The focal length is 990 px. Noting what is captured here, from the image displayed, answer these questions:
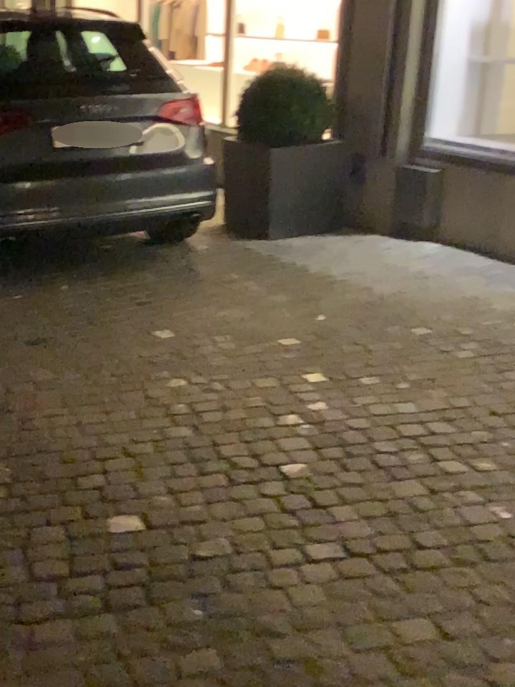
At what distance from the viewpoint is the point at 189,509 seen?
113 inches

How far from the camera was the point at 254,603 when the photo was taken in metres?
2.41

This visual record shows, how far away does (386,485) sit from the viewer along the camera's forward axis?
9.89 ft

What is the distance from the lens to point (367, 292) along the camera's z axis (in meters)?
4.99

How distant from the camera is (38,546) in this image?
2.65 meters

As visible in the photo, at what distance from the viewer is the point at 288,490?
2978 mm

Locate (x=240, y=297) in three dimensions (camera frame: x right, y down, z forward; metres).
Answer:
(-0.08, -0.23, 4.90)

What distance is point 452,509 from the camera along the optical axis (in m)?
2.88

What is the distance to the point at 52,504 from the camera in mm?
2872

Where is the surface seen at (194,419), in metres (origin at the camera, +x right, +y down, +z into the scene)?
(-0.22, 0.27, 3.48)

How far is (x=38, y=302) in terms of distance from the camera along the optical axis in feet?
15.7
